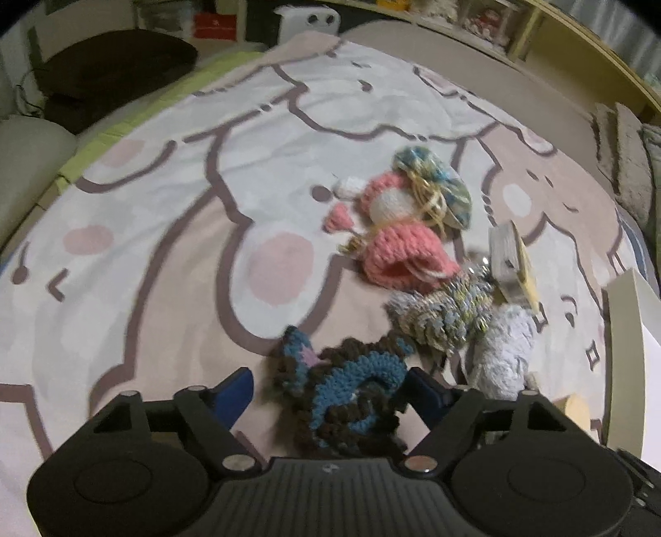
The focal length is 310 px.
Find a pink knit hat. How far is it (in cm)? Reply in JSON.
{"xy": [400, 252], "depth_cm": 18.9}
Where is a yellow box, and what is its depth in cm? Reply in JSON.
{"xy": [514, 264], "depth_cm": 19.8}
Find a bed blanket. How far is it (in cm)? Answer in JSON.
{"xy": [165, 206], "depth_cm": 20.5}
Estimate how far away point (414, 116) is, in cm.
34.9
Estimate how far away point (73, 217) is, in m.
0.182
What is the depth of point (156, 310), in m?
0.174
